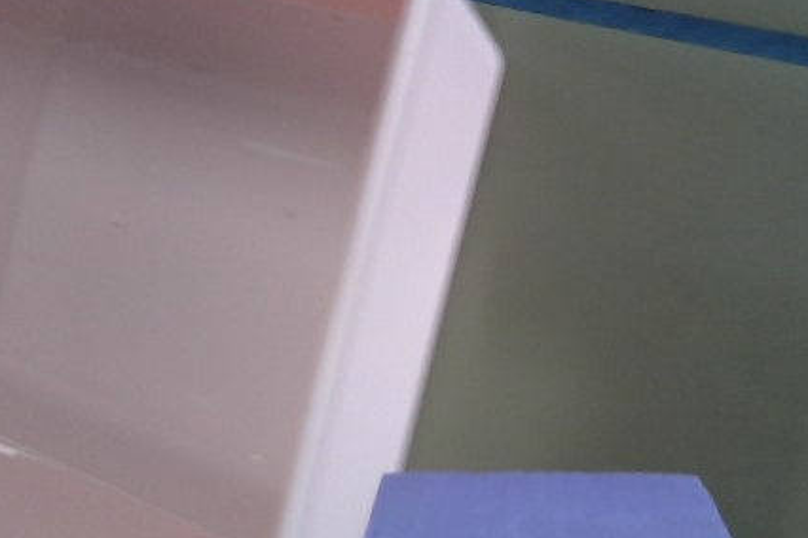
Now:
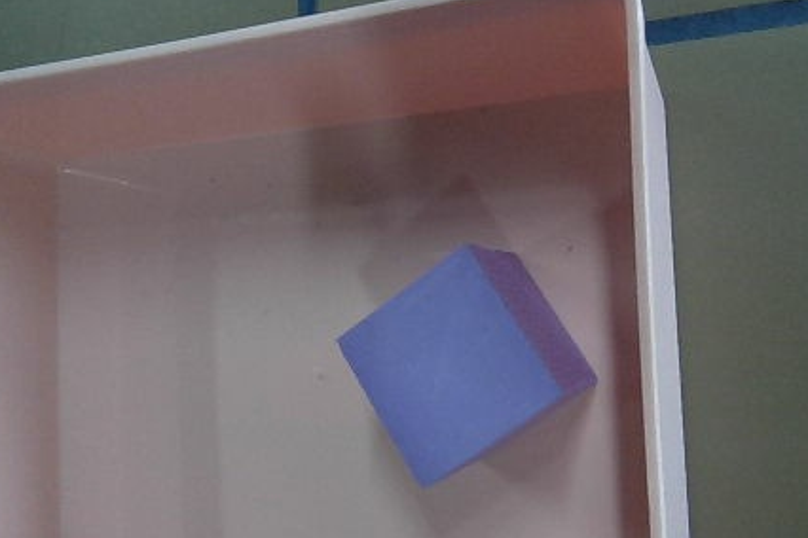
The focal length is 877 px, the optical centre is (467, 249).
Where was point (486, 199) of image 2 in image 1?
[311, 105]
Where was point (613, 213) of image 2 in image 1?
hidden
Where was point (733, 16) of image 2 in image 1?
[591, 1]
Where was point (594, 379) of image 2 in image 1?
hidden
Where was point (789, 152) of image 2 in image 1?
[595, 153]
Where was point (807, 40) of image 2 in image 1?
[648, 49]
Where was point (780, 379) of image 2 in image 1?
[515, 361]
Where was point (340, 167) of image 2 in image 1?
[189, 27]
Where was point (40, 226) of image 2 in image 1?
out of view
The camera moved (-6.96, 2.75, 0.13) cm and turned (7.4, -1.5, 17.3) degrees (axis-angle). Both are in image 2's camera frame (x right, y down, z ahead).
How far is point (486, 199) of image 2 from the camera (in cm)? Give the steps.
Match in image 1: (311, 105)
Lens distortion: small
Without the rotation = (311, 105) rotated by (-7.4, 1.5, -17.3) degrees = (317, 267)
Disparity in x = 317 - 486 = -169 px
Pixels from centre = 317 - 467 = -150 px
Depth = (focal length × move right - pixels from centre × move ahead) / disparity = (877 × (-6.96) - (-150) × 0.13) / (-169) = (-6103.92 - (-19.5)) / (-169) = -6084.42 / (-169) = 36.0 cm
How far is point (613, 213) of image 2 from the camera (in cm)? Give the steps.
Match in image 1: hidden, so can't triangulate
Estimated depth ≈ 34.3 cm
